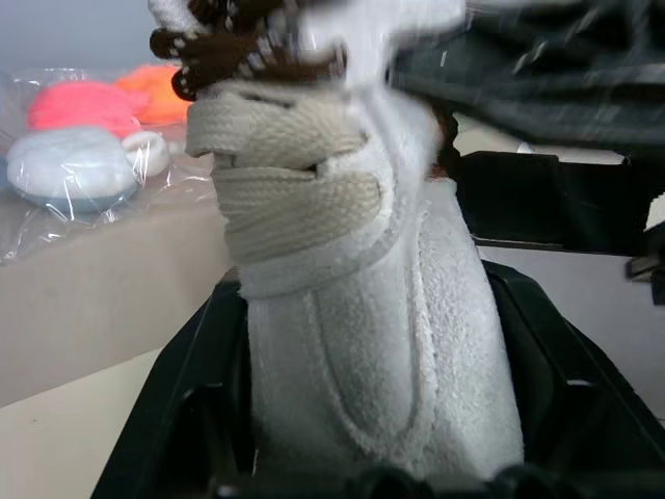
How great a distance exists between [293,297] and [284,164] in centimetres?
2.0

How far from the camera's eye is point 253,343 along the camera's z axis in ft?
0.21

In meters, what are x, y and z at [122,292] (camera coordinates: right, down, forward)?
(-0.139, 0.027, 0.270)

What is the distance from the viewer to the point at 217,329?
0.07 meters

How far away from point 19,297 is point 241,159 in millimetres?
265

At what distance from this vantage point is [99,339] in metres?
0.24

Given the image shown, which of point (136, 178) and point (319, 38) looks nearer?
point (319, 38)

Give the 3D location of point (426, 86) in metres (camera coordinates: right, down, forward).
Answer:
(0.016, -0.028, 0.069)

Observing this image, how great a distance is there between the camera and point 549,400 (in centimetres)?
6.1

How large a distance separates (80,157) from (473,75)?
0.32m

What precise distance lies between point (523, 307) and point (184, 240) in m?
0.29

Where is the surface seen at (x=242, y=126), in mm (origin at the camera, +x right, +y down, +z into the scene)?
(-13, -19, 60)

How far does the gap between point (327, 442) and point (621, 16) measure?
8.4cm

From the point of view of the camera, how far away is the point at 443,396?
0.06 m

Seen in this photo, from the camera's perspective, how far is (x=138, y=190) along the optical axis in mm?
327

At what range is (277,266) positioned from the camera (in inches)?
2.41

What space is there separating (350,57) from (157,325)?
0.776 feet

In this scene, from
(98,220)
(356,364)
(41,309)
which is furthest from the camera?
(98,220)

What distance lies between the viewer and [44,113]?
347 mm

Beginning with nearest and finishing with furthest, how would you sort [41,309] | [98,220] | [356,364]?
1. [356,364]
2. [41,309]
3. [98,220]

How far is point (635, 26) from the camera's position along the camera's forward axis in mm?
67

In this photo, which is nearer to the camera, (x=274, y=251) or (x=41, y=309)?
(x=274, y=251)
